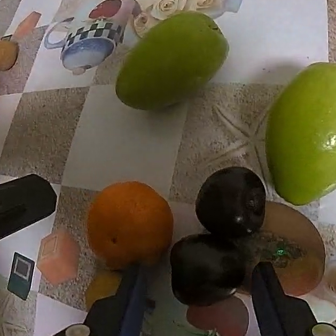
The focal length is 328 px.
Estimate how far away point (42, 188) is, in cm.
12.4
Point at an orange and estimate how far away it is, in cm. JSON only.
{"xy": [129, 224], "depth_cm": 12.1}
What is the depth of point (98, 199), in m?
0.131
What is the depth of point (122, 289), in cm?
10.1
